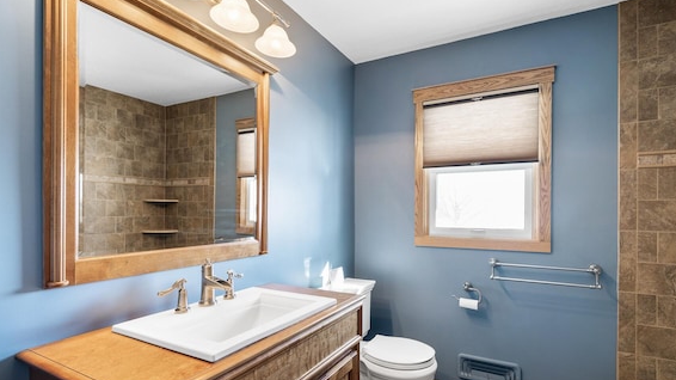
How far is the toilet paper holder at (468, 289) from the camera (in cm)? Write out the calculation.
Edges: (469, 282), (469, 309)
Actual span ≈ 18.2 cm
Apparent span = 309 - 282 = 27 px
Focal length ≈ 350 px
Distance = focal length * actual span / apparent span = 350 * 18.2 / 27 = 235.9 cm
